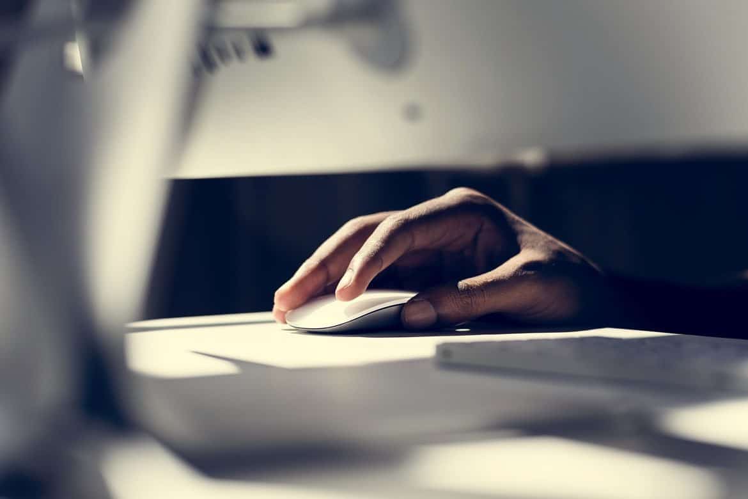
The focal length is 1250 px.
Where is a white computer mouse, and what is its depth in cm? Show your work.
Position in the image: (351, 312)
Edges: (286, 321), (414, 294)
Apparent size = √((414 - 286)² + (321 - 294)²) = 131 px
Actual size ≈ 8.0 cm
Distance = focal length · actual size / apparent size = 1250 · 8.0 / 131 = 76.3 cm
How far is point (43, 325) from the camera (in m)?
0.444
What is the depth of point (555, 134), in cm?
68.0
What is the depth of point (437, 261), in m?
0.901
